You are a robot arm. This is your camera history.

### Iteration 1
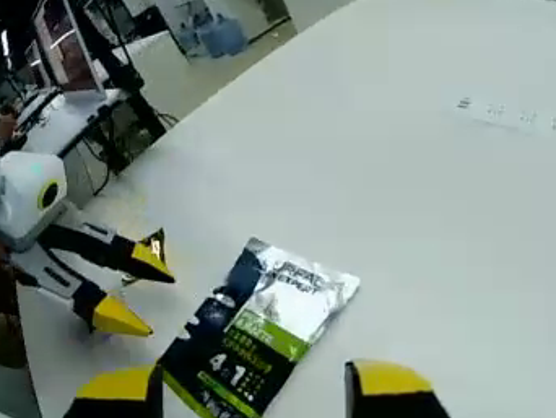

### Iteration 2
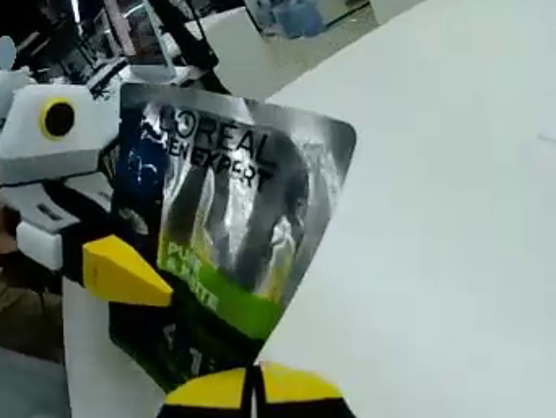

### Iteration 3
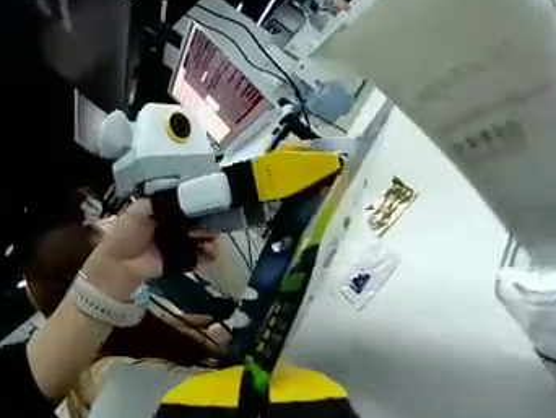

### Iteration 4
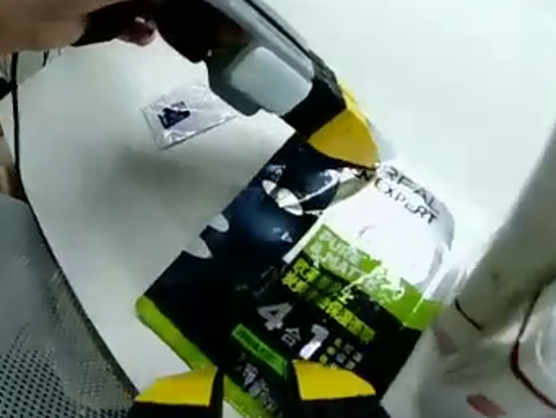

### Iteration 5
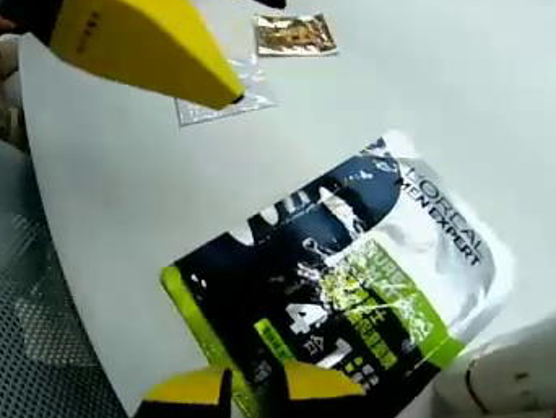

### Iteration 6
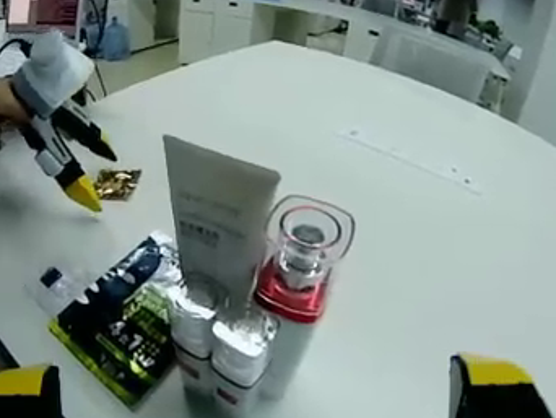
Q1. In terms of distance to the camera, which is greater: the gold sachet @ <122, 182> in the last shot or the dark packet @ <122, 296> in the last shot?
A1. The gold sachet

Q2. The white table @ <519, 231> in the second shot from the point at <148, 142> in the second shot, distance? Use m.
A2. Roughly 0.269 m

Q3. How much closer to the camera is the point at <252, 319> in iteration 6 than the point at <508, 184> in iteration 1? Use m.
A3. 0.096 m

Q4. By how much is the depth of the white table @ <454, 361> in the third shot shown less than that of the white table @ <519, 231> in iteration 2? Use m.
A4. 0.043 m

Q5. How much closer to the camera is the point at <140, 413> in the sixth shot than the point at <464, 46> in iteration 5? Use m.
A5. 0.065 m

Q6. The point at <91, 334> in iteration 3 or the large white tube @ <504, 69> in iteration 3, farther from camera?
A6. The point at <91, 334> in iteration 3

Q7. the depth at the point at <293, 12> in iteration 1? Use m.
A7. Roughly 2.647 m

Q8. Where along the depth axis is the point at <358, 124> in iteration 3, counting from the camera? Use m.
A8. Roughly 0.642 m

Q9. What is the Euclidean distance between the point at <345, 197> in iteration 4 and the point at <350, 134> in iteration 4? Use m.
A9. Roughly 0.041 m

